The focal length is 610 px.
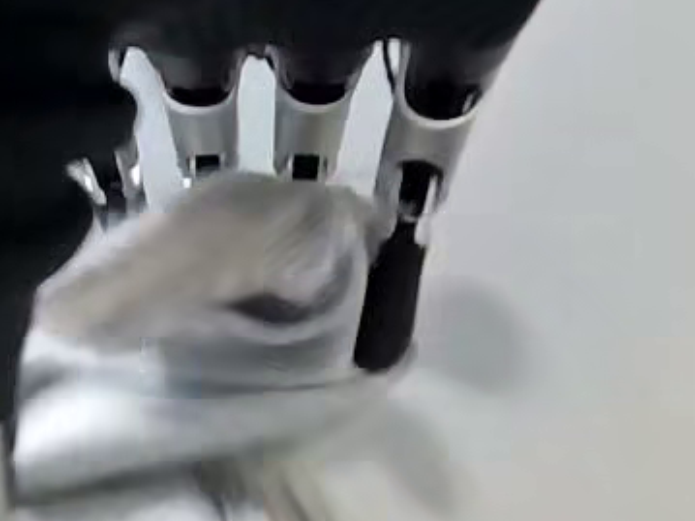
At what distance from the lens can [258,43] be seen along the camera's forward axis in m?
0.08

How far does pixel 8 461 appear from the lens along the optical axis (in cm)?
10.4

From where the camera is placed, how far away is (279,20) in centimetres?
7.4

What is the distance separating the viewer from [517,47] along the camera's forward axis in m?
0.35

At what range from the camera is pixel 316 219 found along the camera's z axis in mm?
133

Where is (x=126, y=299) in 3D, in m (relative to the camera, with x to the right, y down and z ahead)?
(-0.044, 0.007, 0.117)

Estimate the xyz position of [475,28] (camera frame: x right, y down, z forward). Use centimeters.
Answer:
(1.5, -2.8, 8.4)

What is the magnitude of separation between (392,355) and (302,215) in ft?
0.18

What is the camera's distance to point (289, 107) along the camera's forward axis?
14.8 centimetres

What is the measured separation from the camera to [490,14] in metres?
0.08

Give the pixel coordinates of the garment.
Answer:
(208,277)

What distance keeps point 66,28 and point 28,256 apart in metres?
0.03

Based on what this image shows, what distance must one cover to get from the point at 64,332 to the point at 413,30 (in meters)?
0.08

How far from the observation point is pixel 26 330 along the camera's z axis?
0.08 metres
